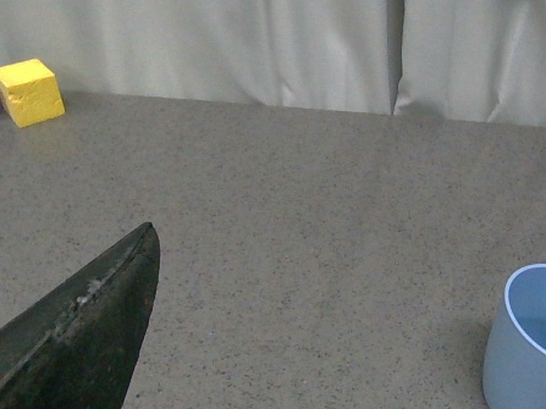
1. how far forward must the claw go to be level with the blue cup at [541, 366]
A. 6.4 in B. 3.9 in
B. 3.9 in
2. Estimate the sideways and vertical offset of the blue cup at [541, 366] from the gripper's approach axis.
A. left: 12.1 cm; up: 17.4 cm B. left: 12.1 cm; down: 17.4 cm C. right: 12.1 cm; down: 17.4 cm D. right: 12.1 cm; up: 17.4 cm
C. right: 12.1 cm; down: 17.4 cm
